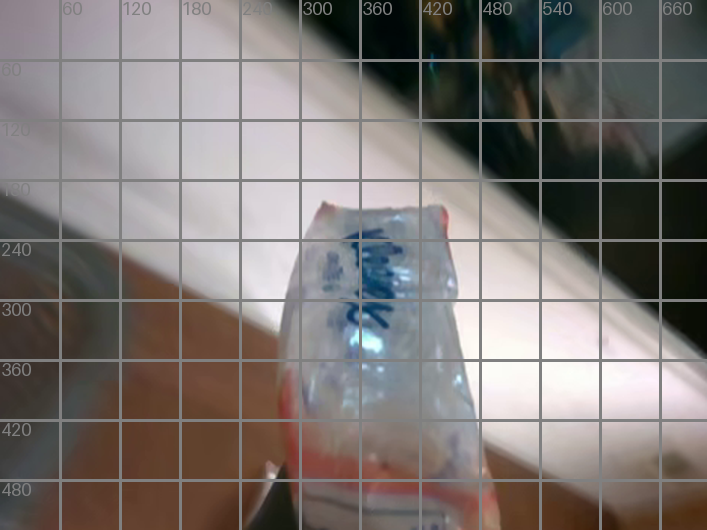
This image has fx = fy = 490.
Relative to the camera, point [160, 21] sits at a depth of 47 cm.
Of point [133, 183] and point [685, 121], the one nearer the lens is point [133, 183].
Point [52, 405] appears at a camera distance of 53 cm.
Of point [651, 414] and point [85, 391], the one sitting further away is point [651, 414].
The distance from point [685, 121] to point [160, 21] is 159 cm.
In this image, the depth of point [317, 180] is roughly 57 cm.
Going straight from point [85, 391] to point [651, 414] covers 86 cm.
